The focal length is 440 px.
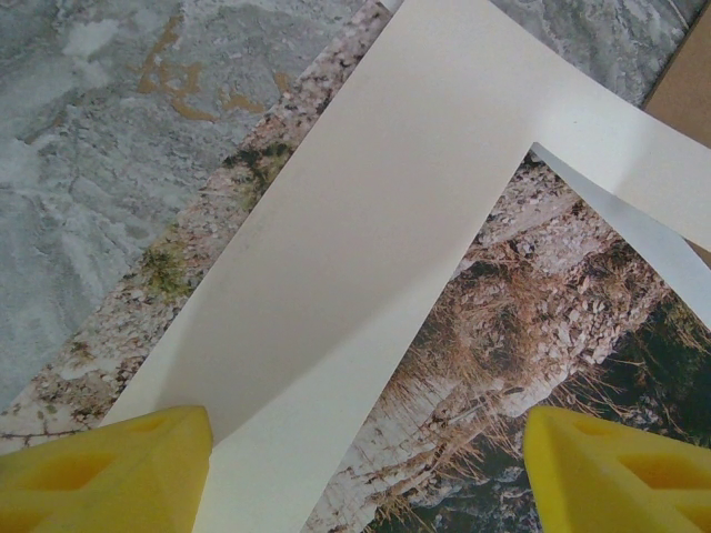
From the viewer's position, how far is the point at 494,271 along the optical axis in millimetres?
119

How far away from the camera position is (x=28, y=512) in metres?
0.058

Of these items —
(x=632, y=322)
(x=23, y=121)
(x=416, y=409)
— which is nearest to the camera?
(x=23, y=121)

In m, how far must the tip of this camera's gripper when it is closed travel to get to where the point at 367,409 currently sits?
0.013

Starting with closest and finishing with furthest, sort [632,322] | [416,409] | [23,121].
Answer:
[23,121] < [416,409] < [632,322]

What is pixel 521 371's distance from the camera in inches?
4.73

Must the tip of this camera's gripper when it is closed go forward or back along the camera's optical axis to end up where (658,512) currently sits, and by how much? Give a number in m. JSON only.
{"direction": "back", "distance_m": 0.039}

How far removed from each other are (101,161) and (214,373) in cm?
5.1

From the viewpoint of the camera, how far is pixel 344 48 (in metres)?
0.109

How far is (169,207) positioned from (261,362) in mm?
40

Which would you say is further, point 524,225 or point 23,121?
point 524,225

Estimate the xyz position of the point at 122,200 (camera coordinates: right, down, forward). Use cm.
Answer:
(-5.0, -1.4, 9.1)

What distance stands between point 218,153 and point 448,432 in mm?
89

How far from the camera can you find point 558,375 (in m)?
0.124

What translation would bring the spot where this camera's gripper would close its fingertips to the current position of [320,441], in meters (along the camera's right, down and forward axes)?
(-0.011, 0.006, 0.009)

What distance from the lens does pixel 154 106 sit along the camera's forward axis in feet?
0.309

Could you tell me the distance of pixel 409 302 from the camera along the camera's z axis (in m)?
0.110

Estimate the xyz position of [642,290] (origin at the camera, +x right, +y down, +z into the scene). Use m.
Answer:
(0.089, 0.007, 0.136)

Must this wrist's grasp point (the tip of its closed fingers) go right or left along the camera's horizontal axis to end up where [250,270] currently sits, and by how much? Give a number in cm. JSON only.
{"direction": "left", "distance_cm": 2.6}

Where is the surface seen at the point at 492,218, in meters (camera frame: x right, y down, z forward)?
(0.036, -0.013, 0.120)

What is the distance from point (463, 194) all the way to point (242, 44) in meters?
0.066

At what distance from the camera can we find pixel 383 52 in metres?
0.112

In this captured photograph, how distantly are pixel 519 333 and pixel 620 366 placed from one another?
39 mm

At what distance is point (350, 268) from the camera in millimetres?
106

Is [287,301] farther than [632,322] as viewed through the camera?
No

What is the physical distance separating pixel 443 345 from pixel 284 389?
42mm

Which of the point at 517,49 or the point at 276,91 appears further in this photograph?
the point at 517,49
